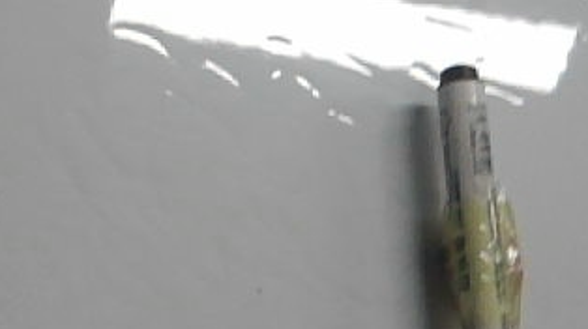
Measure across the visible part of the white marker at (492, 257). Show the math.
True span ≈ 2.3 cm
Edges: (450, 262), (519, 254)
Apparent span = √((519 - 450)² + (262 - 254)²) = 69 px
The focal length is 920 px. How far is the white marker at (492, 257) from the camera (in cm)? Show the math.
Distance from the camera = focal length · true span / apparent span = 920 · 2.3 / 69 = 30.7 cm
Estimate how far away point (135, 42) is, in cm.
31.4
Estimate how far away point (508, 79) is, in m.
0.34
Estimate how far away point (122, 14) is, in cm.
31.5
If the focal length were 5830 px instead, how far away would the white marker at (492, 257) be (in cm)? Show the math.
Distance from the camera = focal length · true span / apparent span = 5830 · 2.3 / 69 = 194.3 cm
